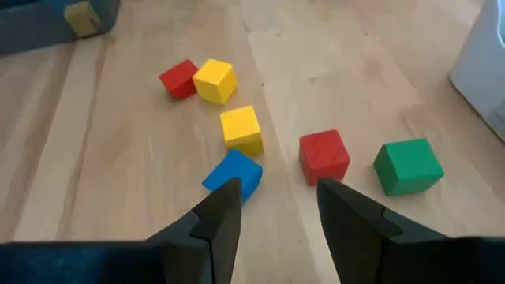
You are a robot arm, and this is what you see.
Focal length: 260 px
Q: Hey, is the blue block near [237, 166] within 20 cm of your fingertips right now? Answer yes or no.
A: yes
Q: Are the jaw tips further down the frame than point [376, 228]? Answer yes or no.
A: No.
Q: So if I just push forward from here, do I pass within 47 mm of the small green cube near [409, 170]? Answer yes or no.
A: no
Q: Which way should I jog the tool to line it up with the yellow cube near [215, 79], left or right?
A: Looks like left.
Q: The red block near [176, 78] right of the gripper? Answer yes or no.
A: no
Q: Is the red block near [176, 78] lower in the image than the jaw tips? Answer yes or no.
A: No.
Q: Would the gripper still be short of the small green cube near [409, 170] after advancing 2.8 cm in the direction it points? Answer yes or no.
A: yes
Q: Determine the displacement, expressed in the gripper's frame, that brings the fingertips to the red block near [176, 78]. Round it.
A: Move 4 in left, 1 in up and 7 in forward.
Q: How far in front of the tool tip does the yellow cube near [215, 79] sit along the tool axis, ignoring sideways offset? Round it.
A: Around 6 in forward.
